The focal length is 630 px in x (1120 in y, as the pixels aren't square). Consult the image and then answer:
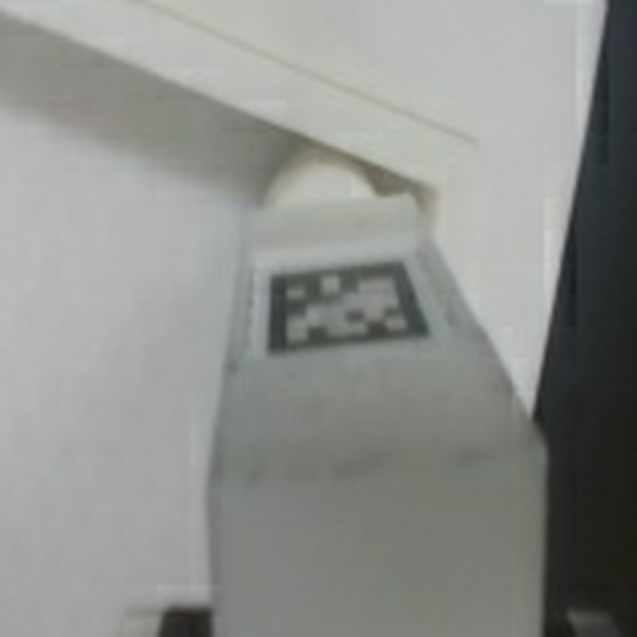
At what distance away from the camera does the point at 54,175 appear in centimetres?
14.9

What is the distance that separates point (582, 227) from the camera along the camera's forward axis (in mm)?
158

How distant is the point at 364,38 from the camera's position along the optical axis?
12.1cm

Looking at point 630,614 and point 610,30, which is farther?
point 630,614

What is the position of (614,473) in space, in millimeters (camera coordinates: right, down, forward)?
(79, 23, 169)

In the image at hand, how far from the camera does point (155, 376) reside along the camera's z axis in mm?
158

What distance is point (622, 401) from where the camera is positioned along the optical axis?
0.543 ft

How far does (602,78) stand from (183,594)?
128mm

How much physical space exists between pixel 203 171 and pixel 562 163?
0.079 metres

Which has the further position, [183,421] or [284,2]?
[183,421]

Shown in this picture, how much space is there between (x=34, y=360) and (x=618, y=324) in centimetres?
14.6

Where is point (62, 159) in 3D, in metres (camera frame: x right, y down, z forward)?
(-0.059, -0.021, 0.148)

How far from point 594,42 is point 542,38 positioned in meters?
0.010

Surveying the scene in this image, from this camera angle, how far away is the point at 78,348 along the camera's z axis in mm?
156

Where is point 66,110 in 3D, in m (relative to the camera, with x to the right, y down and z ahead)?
(-0.058, -0.027, 0.147)

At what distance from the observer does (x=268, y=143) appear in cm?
14.9

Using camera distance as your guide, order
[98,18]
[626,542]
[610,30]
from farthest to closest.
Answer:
1. [626,542]
2. [610,30]
3. [98,18]

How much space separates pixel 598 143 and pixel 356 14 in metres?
0.070

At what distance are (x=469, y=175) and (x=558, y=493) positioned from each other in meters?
0.069

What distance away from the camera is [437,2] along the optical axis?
0.121 metres

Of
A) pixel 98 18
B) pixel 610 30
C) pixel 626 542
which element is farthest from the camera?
pixel 626 542

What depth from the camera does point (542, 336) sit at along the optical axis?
0.132m

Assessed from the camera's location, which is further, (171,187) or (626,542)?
(626,542)
